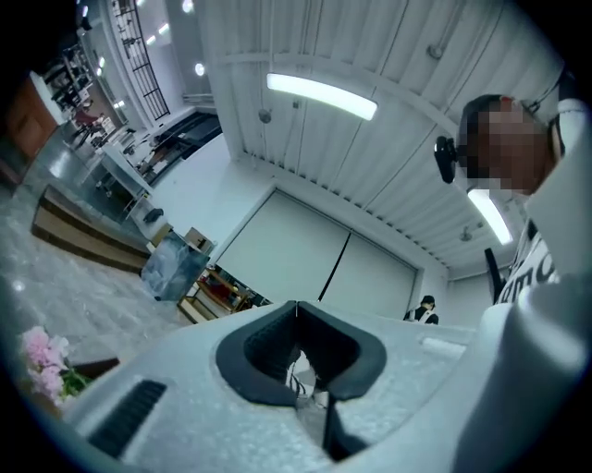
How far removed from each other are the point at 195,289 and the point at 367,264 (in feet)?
9.682

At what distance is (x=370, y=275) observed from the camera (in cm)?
236.2

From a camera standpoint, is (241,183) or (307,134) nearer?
(307,134)

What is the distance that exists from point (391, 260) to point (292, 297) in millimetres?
2112

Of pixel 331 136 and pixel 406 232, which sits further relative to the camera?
pixel 406 232

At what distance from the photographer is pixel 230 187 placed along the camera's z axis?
255.0cm

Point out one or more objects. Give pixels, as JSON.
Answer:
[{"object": "flowers", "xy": [42, 356]}]

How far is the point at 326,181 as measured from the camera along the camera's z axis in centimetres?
246.1

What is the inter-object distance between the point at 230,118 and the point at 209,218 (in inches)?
74.82

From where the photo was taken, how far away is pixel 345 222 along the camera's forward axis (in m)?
2.605

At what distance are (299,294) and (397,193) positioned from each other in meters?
2.209

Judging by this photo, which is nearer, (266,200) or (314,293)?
(314,293)

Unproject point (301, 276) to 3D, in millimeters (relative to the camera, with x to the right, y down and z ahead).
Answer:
(80, 748, 2246)

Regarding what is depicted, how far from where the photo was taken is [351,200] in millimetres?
2512

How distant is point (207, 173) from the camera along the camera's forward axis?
105.30 inches

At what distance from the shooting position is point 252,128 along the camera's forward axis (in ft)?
7.204

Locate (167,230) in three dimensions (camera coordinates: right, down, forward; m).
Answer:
(-2.352, -0.020, 2.034)

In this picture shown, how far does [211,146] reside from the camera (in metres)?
3.063
